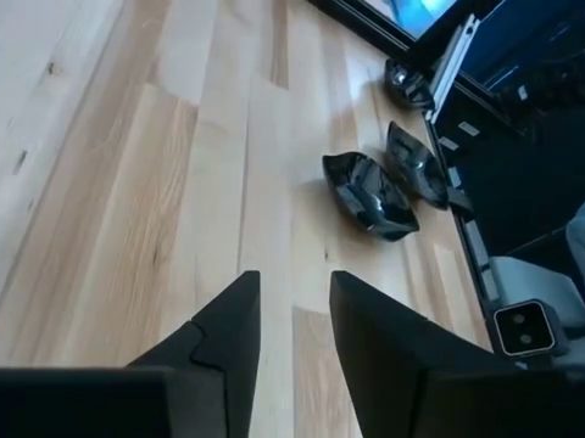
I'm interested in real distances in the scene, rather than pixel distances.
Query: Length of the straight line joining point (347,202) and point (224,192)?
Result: approx. 10.4 centimeters
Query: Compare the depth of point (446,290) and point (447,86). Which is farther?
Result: point (447,86)
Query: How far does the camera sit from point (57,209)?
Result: approx. 20.2 centimeters
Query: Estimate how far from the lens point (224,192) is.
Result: approx. 27.8 centimeters
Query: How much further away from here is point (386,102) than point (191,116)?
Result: approx. 21.7 centimeters
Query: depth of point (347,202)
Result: approx. 32.5 centimeters
